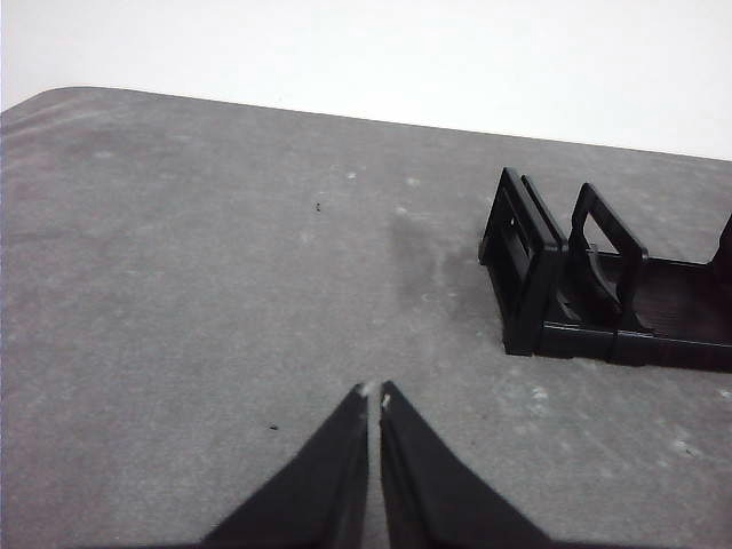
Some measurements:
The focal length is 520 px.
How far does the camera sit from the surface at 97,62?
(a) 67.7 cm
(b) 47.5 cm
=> (a)
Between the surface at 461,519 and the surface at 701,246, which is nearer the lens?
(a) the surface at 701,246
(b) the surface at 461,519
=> (b)
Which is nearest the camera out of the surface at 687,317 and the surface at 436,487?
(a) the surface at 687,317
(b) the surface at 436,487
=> (b)
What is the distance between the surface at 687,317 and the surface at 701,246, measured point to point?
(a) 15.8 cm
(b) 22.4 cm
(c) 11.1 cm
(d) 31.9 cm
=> (a)
